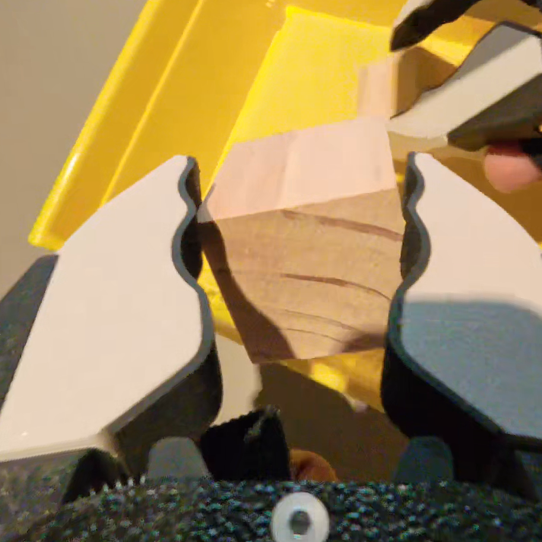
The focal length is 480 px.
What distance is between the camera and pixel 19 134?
34.4cm

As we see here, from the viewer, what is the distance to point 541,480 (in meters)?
0.060

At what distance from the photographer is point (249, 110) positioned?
0.976ft

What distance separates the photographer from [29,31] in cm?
35.6

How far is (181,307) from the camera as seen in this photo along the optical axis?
0.083m

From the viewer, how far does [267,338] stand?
5.33 inches

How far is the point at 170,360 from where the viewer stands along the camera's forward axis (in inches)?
2.97

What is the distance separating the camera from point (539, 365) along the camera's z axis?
0.236ft

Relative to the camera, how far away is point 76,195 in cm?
21.1
